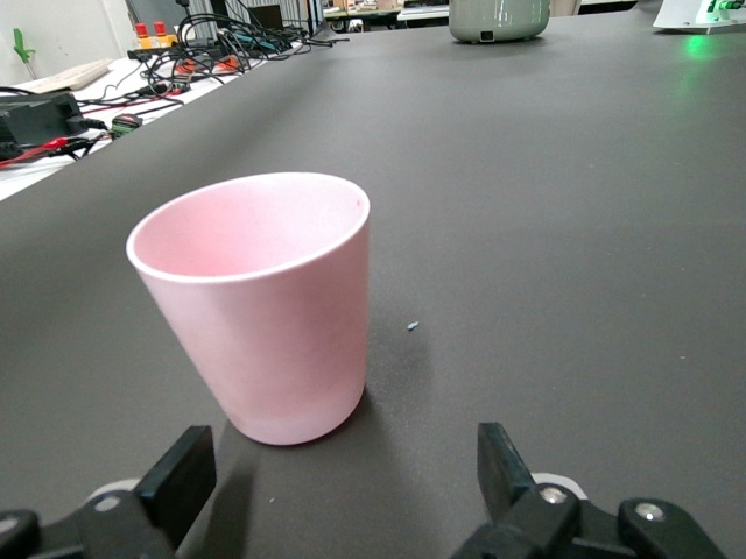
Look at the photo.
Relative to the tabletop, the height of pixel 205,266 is 2.2in.
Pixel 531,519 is 1.6in above the tabletop.
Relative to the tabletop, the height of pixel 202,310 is 2.8in.
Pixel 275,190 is 3.0in above the tabletop.
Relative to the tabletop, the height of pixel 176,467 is 1.3in.
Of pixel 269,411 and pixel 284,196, pixel 269,411 is lower.
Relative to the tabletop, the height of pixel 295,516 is 0.0in.
